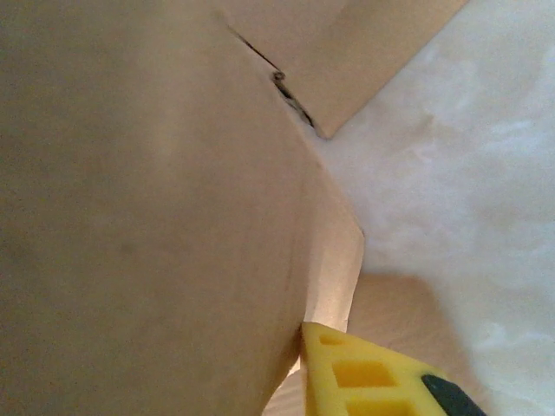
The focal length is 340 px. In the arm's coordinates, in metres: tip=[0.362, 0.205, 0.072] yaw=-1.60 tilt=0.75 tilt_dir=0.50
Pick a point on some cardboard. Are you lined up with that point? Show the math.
Cardboard: pixel (336, 68)
Going straight down, the gripper lands at: (334, 317)
Gap right in the image: about 0.011 m
Gap up in the image: about 0.096 m
Image right, in the arm's axes = (cos(yaw), sin(yaw)) = (cos(-1.60), sin(-1.60)) = (-0.029, -1.000)
Image up, in the arm's axes = (-sin(yaw), cos(yaw)) = (1.000, -0.029)
Move = gap right * image right + gap up * image up = 0.011 * (-0.029, -1.000) + 0.096 * (1.000, -0.029) = (0.096, -0.014) m
Goal = tip + move = (0.362, 0.205) + (0.096, -0.014) = (0.458, 0.191) m
Length of the move = sqrt(0.096^2 + (-0.014)^2) = 0.097 m
Lined up (within 0.02 m)? 0.097 >= 0.02, so no
